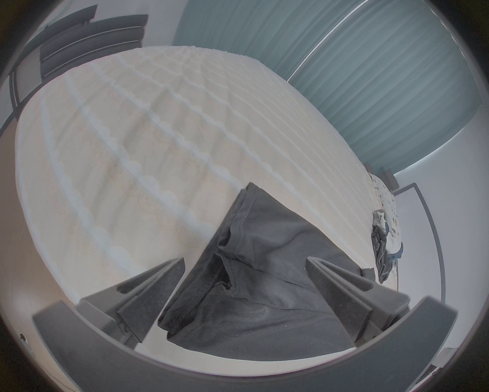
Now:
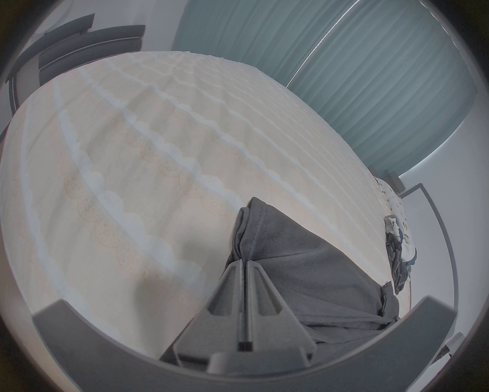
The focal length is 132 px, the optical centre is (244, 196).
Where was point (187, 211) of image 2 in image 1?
[205, 190]
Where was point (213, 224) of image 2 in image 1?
[222, 199]
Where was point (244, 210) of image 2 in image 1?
[242, 190]
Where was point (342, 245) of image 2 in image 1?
[322, 227]
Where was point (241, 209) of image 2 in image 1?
[241, 190]
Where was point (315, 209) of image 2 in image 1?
[299, 195]
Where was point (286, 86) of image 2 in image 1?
[288, 80]
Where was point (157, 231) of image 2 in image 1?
[185, 202]
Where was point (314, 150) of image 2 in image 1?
[306, 146]
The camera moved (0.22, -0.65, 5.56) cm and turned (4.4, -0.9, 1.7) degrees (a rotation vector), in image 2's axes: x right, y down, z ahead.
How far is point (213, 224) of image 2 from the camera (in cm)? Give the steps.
Match in image 1: (222, 199)
Lens distortion: small
With the camera's turn undone = (222, 199) rotated by (-4.4, 0.9, -1.7) degrees = (224, 210)
Shift in y = 210 − 224 = -14 px
Pixels from centre = 210 − 196 = 14 px
Depth = (focal length × move down − pixels from centre × move ahead) / shift = (132 × (-0.65) − 14 × 5.56) / (-14) = (-85.8 − 77.84) / (-14) = -163.64 / (-14) = 11.7 cm
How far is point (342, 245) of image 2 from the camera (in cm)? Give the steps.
Match in image 1: (322, 227)
Lens distortion: too large to triangulate
Estimated depth ≈ 18.8 cm
